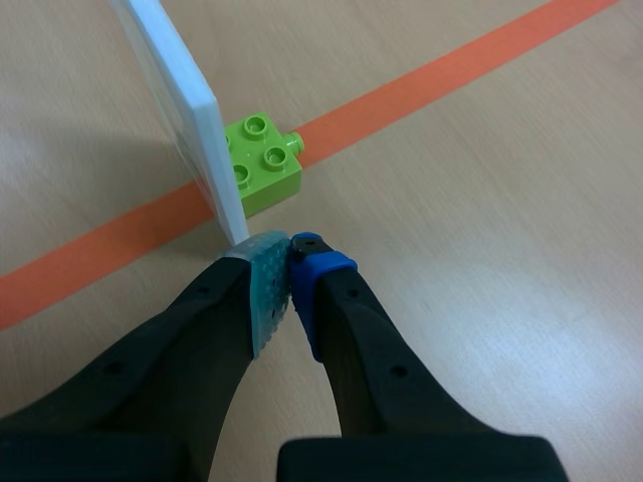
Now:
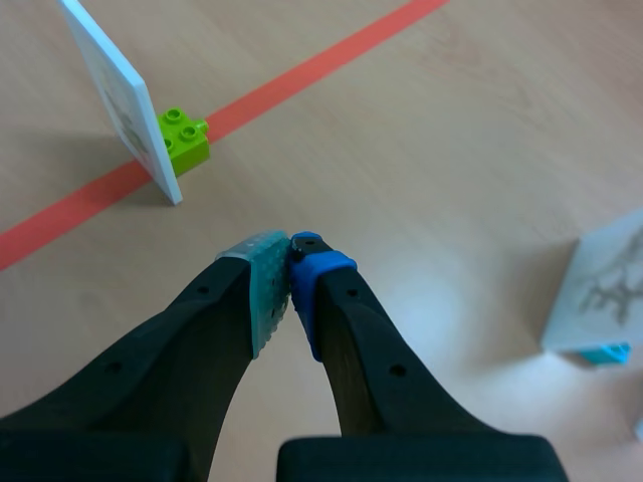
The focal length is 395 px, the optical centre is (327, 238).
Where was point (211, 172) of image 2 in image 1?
[299, 214]
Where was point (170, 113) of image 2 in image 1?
[250, 123]
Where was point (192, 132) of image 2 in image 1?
[281, 156]
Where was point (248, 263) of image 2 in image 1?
on the gripper
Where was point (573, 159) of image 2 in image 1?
out of view
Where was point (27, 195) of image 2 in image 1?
[40, 223]
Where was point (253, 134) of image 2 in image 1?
[366, 159]
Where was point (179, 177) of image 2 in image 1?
[251, 217]
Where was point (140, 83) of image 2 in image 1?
[204, 101]
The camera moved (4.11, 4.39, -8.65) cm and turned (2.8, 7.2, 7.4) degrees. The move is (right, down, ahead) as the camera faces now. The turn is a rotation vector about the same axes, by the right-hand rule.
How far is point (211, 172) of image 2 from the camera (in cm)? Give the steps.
Same point in image 1: (299, 214)
Lens distortion: small
Without the rotation = (299, 214) rotated by (-2.8, -7.2, -7.4) degrees = (247, 240)
Shift in y = 240 − 172 = 68 px
Pixels from centre = 240 − 238 = 2 px
Depth = (focal length × move down − pixels from centre × move ahead) / shift = (395 × 4.39 − 2 × (-8.65)) / 68 = (1734.05 − (-17.3)) / 68 = 1751.35 / 68 = 25.8 cm
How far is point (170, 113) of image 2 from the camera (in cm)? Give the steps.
Same point in image 1: (250, 123)
Lens distortion: small
Without the rotation = (250, 123) rotated by (-2.8, -7.2, -7.4) degrees = (185, 154)
Shift in y = 154 − 113 = 41 px
Pixels from centre = 154 − 238 = -84 px
Depth = (focal length × move down − pixels from centre × move ahead) / shift = (395 × 4.39 − (-84) × (-8.65)) / 41 = (1734.05 − 726.6) / 41 = 1007.45 / 41 = 24.6 cm
